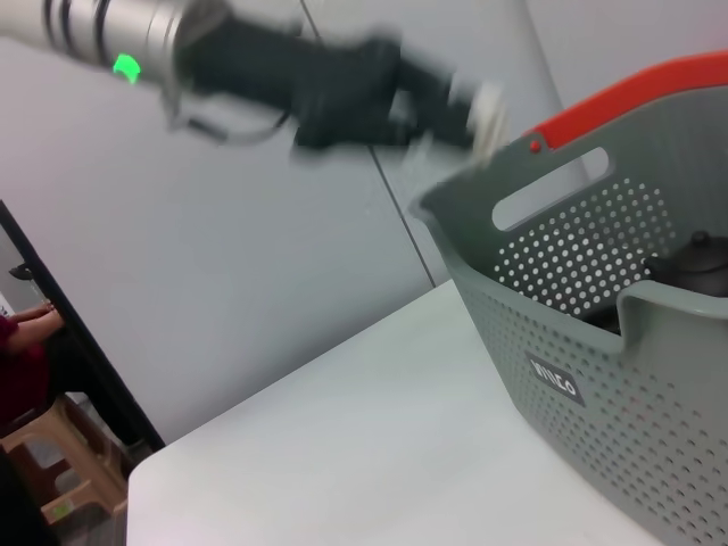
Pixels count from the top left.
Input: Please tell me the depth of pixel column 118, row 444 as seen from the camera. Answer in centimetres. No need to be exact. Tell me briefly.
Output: From the lens, pixel column 118, row 444 is about 250 centimetres away.
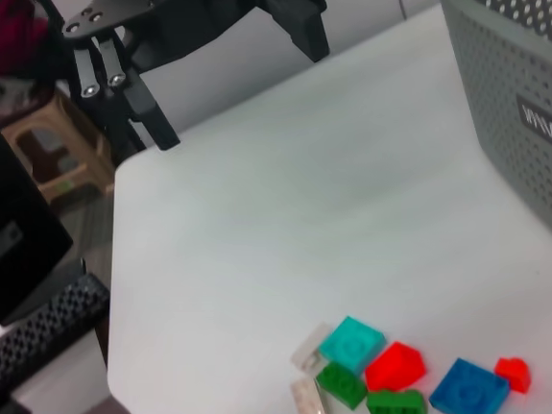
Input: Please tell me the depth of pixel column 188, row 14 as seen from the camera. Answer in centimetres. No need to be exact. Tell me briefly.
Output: From the lens, pixel column 188, row 14 is about 32 centimetres away.
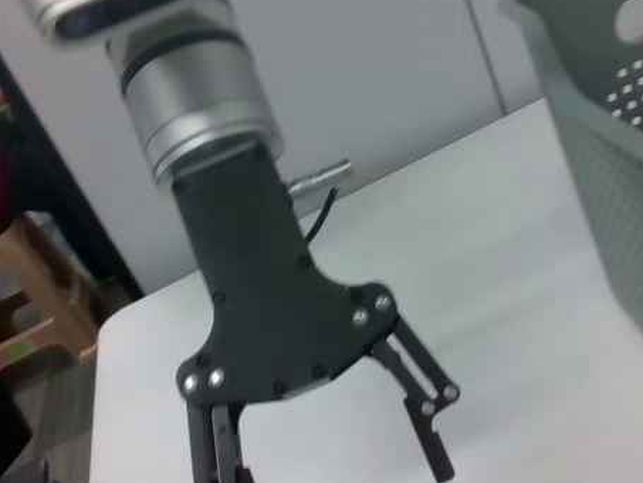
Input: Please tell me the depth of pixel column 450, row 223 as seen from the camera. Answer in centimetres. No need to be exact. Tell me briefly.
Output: From the lens, pixel column 450, row 223 is about 67 centimetres away.
